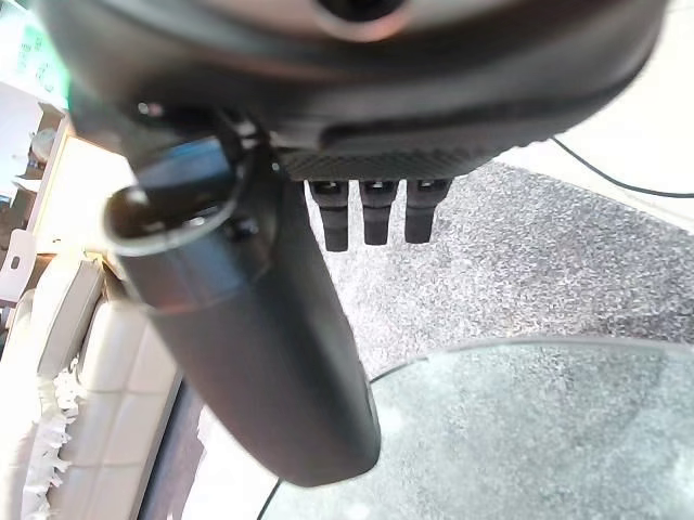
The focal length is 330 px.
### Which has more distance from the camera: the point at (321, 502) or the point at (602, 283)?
The point at (602, 283).

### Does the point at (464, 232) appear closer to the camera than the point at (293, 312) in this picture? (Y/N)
N.

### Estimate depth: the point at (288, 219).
Approx. 6.3 centimeters.

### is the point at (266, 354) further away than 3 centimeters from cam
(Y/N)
Y.

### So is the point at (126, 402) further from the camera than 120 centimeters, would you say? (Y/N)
N.

